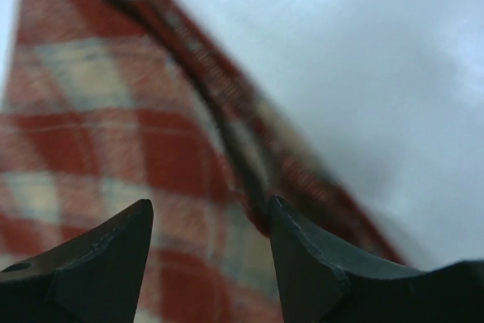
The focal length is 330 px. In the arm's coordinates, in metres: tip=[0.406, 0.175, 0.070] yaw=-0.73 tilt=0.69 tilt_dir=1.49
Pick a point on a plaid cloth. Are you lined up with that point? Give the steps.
Plaid cloth: at (125, 111)
Where the gripper would land if it went straight down: (234, 184)
Error right in the image ≈ -0.067 m
Error up in the image ≈ 0.035 m
Image right, in the arm's axes = (cos(yaw), sin(yaw)) = (cos(-0.73), sin(-0.73)) = (0.745, -0.667)
Image up, in the arm's axes = (-sin(yaw), cos(yaw)) = (0.667, 0.745)
Move = error right * image right + error up * image up = -0.067 * (0.745, -0.667) + 0.035 * (0.667, 0.745) = (-0.027, 0.071) m
New position = tip + move = (0.406, 0.175) + (-0.027, 0.071) = (0.379, 0.246) m
Distance to move = sqrt((-0.027)^2 + 0.071^2) = 0.076 m
Lined up (within 0.02 m)? 0.076 >= 0.02, so no
